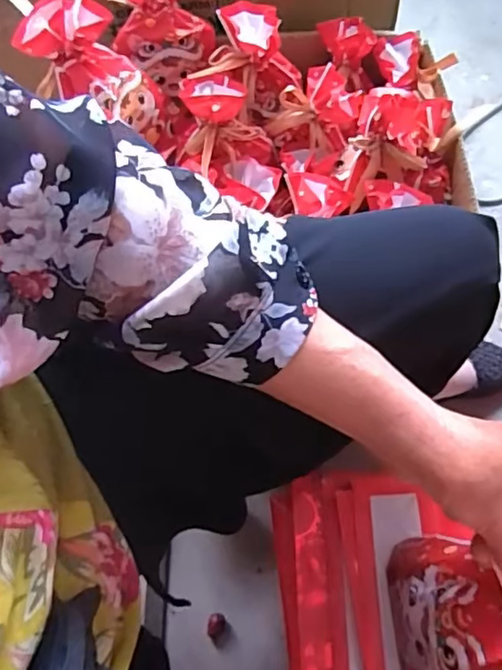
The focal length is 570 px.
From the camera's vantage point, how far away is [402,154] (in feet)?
1.738

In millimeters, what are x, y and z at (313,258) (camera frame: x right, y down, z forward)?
(38, -47, 336)

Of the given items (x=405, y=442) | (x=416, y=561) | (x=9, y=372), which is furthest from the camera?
(x=416, y=561)

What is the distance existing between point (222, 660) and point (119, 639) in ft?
1.178

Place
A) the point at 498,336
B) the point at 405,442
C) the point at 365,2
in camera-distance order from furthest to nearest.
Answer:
the point at 498,336, the point at 365,2, the point at 405,442

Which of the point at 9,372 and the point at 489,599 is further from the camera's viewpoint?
the point at 489,599

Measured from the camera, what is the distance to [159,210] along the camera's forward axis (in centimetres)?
26.7

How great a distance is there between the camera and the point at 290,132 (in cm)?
60.9

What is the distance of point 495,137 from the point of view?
0.944 metres

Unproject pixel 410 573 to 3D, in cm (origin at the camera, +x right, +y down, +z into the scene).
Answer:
(12.1, 17.4, 44.4)

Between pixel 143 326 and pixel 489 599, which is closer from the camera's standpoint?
pixel 143 326

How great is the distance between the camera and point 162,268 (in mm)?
271

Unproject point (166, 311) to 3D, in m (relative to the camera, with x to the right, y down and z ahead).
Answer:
(-0.038, -0.013, 0.271)

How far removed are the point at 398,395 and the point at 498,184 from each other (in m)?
0.761

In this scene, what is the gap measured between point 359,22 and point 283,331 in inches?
18.88

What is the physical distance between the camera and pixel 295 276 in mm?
298

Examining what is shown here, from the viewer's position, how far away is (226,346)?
0.941 feet

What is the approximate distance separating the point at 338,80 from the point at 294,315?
0.381 meters

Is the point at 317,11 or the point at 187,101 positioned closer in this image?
the point at 187,101

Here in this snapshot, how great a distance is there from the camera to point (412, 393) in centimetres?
30.1

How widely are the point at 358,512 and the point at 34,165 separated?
1.338ft

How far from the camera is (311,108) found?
572 millimetres

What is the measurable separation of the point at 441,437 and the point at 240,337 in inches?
4.55
